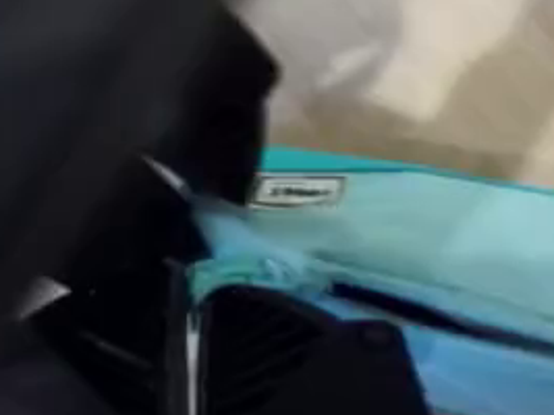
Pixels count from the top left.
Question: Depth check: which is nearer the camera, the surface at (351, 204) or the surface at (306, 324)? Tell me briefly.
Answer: The surface at (306, 324).

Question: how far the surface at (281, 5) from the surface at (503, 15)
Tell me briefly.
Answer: I'd say 8.8 centimetres.

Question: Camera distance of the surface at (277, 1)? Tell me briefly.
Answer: Somewhere near 32.9 centimetres.

